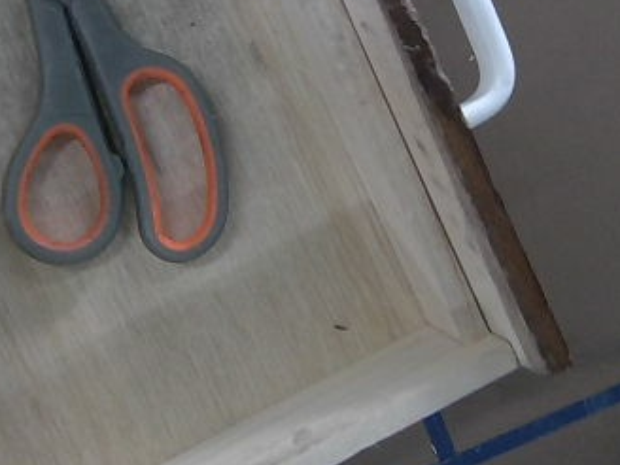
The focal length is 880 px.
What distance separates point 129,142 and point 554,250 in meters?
0.251

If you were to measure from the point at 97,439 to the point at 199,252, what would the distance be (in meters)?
0.077

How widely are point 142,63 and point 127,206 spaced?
0.050 m

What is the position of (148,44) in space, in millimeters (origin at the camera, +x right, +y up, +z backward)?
(-56, 66, -301)

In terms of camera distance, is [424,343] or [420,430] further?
[420,430]

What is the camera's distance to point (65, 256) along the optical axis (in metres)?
0.292

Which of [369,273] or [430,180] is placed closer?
[430,180]

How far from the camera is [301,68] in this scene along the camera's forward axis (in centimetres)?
31.3

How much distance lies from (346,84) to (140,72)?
7.0 centimetres

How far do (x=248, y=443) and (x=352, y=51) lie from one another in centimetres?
13.5

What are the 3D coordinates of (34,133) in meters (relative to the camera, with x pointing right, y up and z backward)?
(-0.091, 0.033, -0.285)

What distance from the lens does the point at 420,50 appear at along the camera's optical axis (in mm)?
253

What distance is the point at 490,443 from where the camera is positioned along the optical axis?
0.468 metres

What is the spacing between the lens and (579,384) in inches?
18.45

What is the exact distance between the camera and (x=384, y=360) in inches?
12.52

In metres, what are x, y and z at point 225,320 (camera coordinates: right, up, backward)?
(-0.030, -0.031, -0.316)

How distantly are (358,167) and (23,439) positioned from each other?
15.2cm

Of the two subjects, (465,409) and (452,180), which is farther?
(465,409)

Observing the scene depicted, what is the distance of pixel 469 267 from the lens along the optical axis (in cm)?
29.1

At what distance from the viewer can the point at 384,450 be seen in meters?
0.461

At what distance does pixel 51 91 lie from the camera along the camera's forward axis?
286mm

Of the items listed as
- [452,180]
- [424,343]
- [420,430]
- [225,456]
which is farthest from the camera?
[420,430]

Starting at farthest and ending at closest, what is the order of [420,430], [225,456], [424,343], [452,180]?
[420,430], [424,343], [225,456], [452,180]
